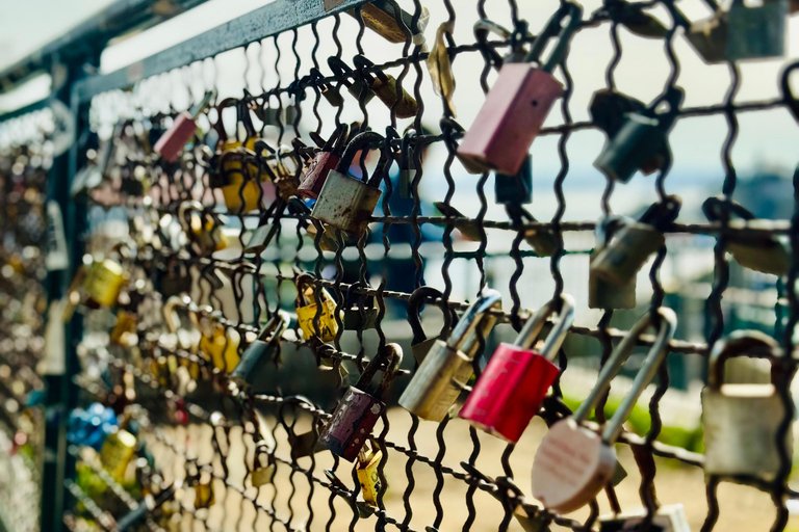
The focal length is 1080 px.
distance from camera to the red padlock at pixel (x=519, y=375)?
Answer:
46.9 centimeters
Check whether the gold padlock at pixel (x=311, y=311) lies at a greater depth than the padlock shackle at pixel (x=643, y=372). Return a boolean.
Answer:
True
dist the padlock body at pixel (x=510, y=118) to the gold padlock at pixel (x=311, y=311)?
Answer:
25.0 centimeters
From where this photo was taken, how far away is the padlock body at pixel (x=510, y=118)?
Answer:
46.8 centimeters
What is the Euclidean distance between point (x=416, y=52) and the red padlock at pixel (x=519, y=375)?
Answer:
19.8 centimeters
